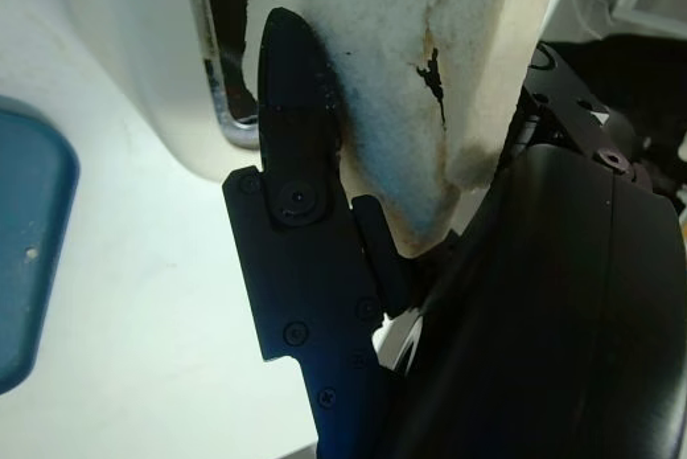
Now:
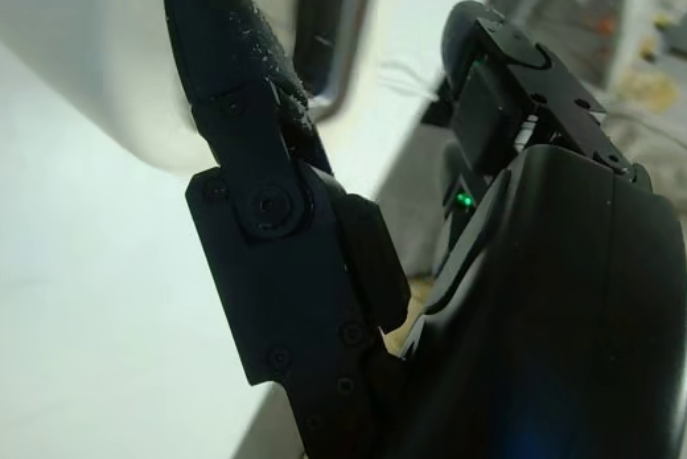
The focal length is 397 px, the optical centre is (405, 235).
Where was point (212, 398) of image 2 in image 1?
hidden
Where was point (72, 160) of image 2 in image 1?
[181, 171]
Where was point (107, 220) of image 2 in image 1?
[213, 218]
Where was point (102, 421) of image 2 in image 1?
[222, 382]
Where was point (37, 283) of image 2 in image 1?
[164, 270]
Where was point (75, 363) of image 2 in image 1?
[198, 334]
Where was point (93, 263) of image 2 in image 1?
[205, 254]
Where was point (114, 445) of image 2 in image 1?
[233, 403]
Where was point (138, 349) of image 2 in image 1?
[247, 325]
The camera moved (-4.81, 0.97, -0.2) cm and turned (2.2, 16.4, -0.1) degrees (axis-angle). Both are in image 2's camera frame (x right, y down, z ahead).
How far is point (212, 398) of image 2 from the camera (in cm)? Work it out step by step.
In image 1: hidden, so can't triangulate
Depth ≈ 58.7 cm
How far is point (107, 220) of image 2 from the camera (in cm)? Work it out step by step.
In image 1: (213, 218)
Lens distortion: small
Without the rotation = (213, 218) rotated by (-2.2, -16.4, 0.1) degrees = (45, 231)
Disparity in x = 45 − 107 = -62 px
Pixels from centre = 45 − 405 = -360 px
Depth = (focal length × move right − pixels from centre × move ahead) ÷ disparity = (397 × (-4.81) − (-360) × (-0.2)) ÷ (-62) = (-1909.57 − 72) ÷ (-62) = -1981.57 ÷ (-62) = 32.0 cm
